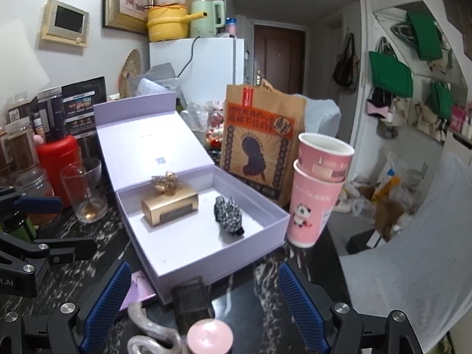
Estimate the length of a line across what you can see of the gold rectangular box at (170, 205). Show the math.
Actual size ≈ 4.9 cm
Edge pixels: (167, 194), (175, 218)
Apparent size = √((175 - 167)² + (218 - 194)²) = 25 px
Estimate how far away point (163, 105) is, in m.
0.545
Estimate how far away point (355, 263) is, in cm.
61.2
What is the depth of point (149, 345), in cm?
18.3
